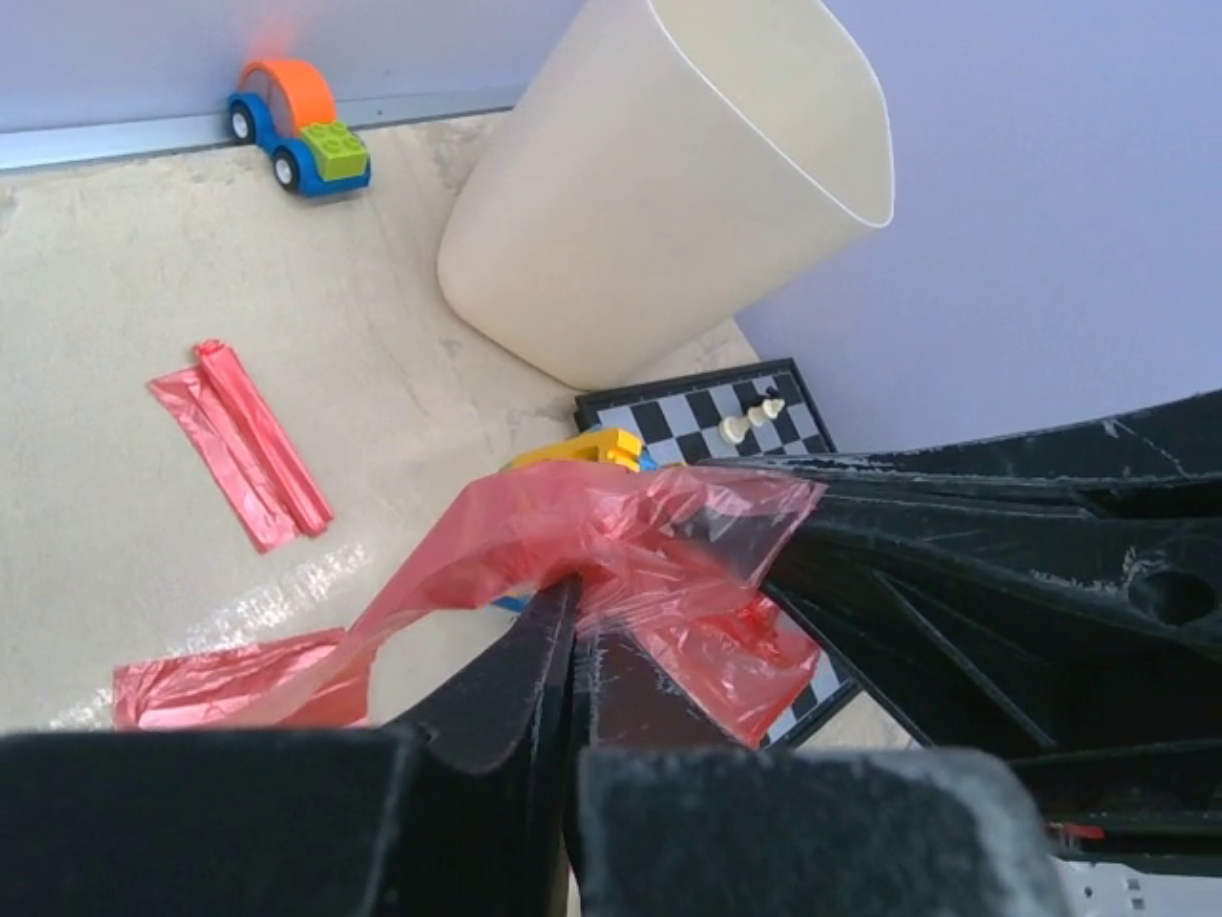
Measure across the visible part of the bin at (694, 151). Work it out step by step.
Physical size ≈ 33.4 cm
Opposite edges: (443, 288), (854, 42)
Size in the image = √((854 − 443)² + (288 − 42)²) = 479 px
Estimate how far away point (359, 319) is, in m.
0.50
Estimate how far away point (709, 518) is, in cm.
14.2
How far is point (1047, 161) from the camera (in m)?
0.60
